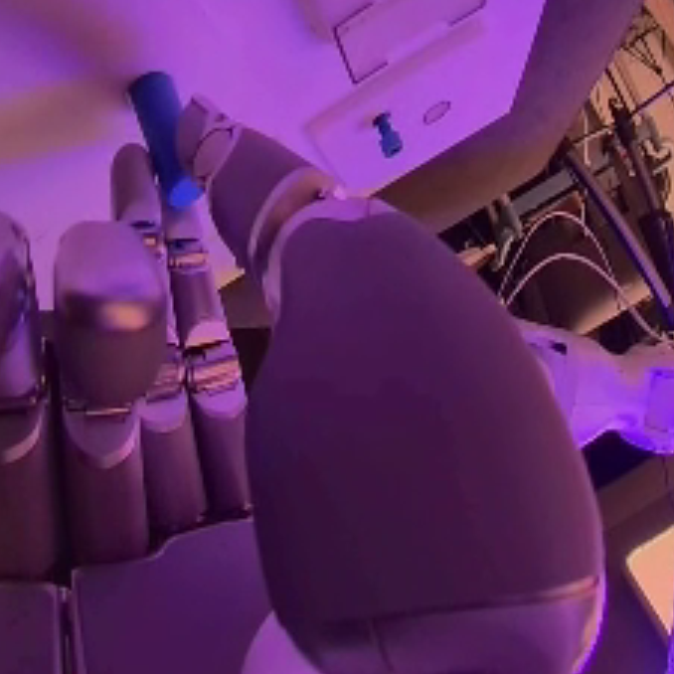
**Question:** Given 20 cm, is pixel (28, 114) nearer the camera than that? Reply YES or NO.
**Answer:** YES.

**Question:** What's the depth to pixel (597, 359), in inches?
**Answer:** Depth: 16.2 in.

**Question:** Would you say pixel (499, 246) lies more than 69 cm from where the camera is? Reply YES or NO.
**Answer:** YES.

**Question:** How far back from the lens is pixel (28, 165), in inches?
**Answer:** Roughly 5.0 in from the viewpoint.

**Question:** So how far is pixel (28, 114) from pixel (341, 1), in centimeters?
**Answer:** Best guess: 11.9 cm.

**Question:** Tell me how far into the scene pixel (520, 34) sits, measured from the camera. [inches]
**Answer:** Looks like 8.5 in.

